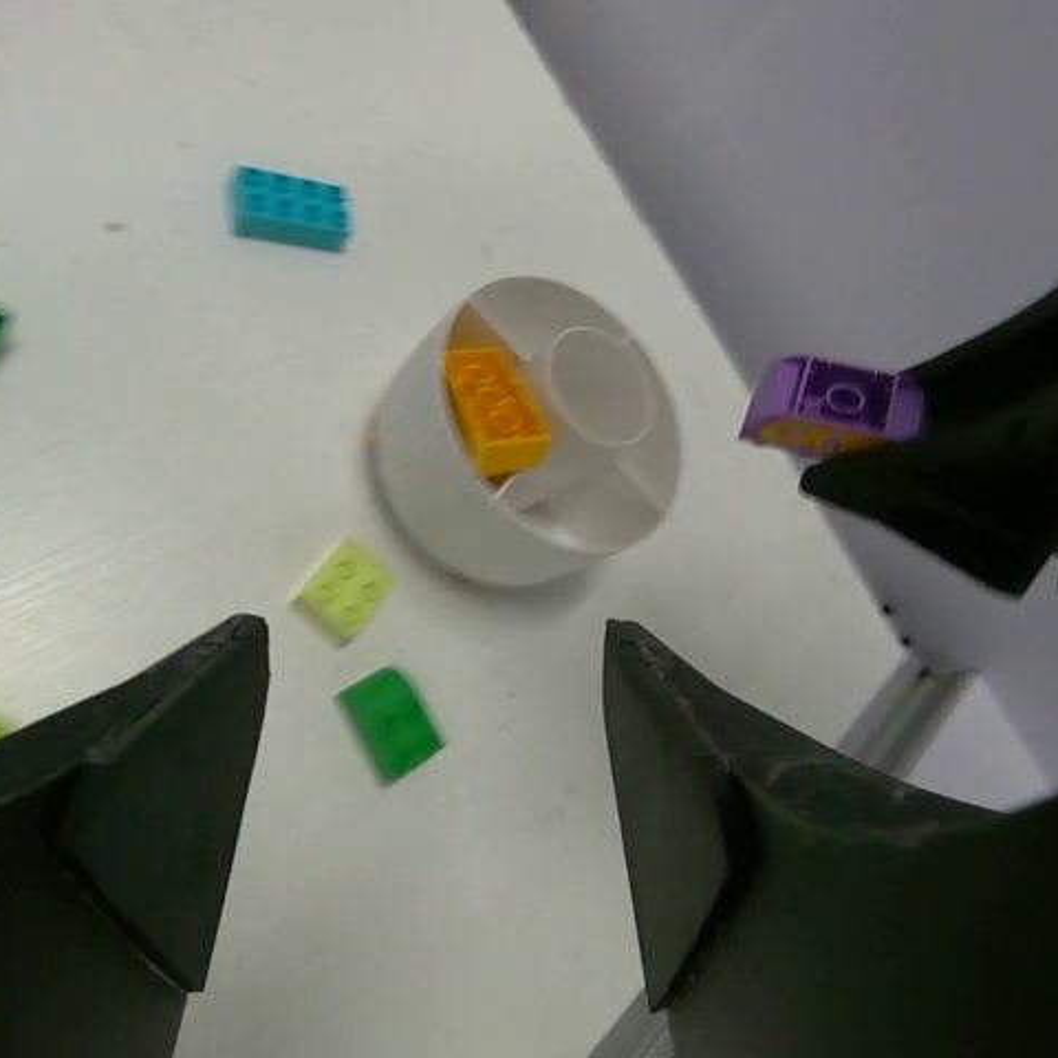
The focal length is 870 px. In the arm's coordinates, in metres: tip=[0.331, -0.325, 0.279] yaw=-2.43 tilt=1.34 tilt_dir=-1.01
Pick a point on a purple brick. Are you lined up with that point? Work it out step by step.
Purple brick: pixel (812, 406)
Spot straight below the gripper: (115, 795)
Error right in the image ≈ 0.171 m
Error up in the image ≈ 0.122 m
Image right, in the arm's axes = (cos(yaw), sin(yaw)) = (cos(-2.43), sin(-2.43)) = (-0.757, -0.653)
Image up, in the arm's axes = (-sin(yaw), cos(yaw)) = (0.653, -0.757)
Move = error right * image right + error up * image up = 0.171 * (-0.757, -0.653) + 0.122 * (0.653, -0.757) = (-0.050, -0.204) m
Target = tip + move = (0.331, -0.325) + (-0.050, -0.204) = (0.281, -0.529) m
Length of the move = sqrt((-0.050)^2 + (-0.204)^2) = 0.210 m
Lined up (within 0.02 m)? 0.210 >= 0.02, so no
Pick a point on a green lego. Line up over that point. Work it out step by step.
Green lego: pixel (384, 706)
Spot straight below the gripper: (115, 795)
Error right in the image ≈ 0.111 m
Error up in the image ≈ 0.047 m
Image right, in the arm's axes = (cos(yaw), sin(yaw)) = (cos(-2.43), sin(-2.43)) = (-0.757, -0.653)
Image up, in the arm's axes = (-sin(yaw), cos(yaw)) = (0.653, -0.757)
Move = error right * image right + error up * image up = 0.111 * (-0.757, -0.653) + 0.047 * (0.653, -0.757) = (-0.053, -0.108) m
Target = tip + move = (0.331, -0.325) + (-0.053, -0.108) = (0.278, -0.433) m
Length of the move = sqrt((-0.053)^2 + (-0.108)^2) = 0.120 m
Lined up before moving (within 0.02 m)? 0.120 >= 0.02, so no
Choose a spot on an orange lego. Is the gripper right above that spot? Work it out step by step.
Orange lego: pixel (503, 424)
Spot straight below the gripper: (115, 795)
Error right in the image ≈ 0.119 m
Error up in the image ≈ 0.158 m
Image right, in the arm's axes = (cos(yaw), sin(yaw)) = (cos(-2.43), sin(-2.43)) = (-0.757, -0.653)
Image up, in the arm's axes = (-sin(yaw), cos(yaw)) = (0.653, -0.757)
Move = error right * image right + error up * image up = 0.119 * (-0.757, -0.653) + 0.158 * (0.653, -0.757) = (0.013, -0.197) m
Target = tip + move = (0.331, -0.325) + (0.013, -0.197) = (0.344, -0.522) m
Length of the move = sqrt(0.013^2 + (-0.197)^2) = 0.197 m
Lined up (within 0.02 m)? 0.197 >= 0.02, so no
